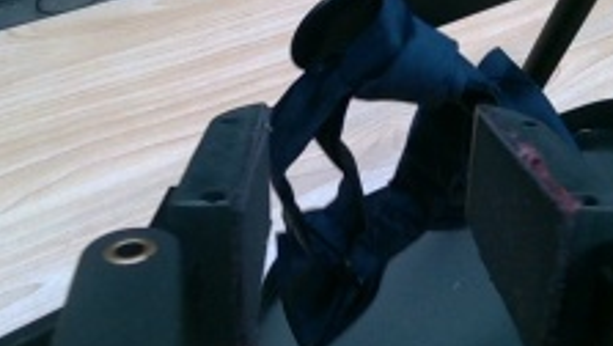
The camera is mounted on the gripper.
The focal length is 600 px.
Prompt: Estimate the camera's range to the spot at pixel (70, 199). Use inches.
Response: 12.3 in.

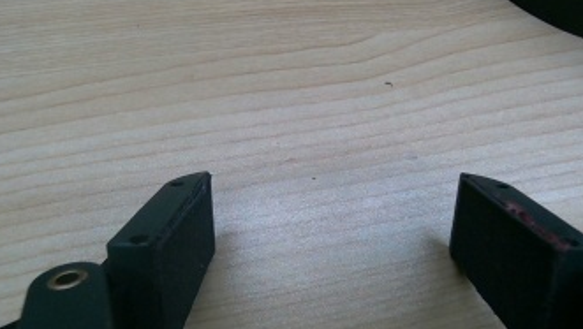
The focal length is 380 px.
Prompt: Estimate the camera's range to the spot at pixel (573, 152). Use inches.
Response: 4.7 in.

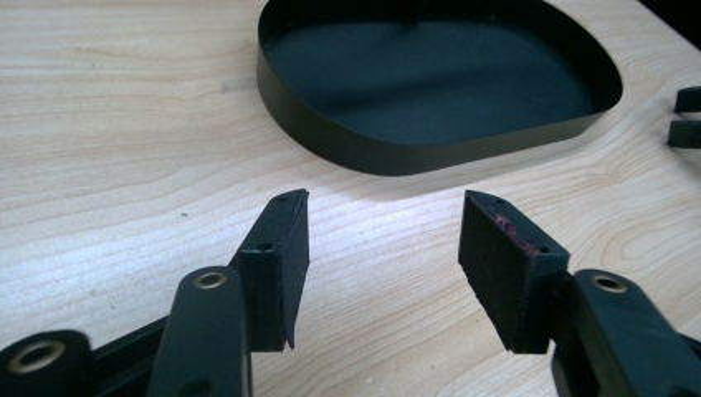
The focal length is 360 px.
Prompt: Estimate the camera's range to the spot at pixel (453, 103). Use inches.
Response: 10.2 in.

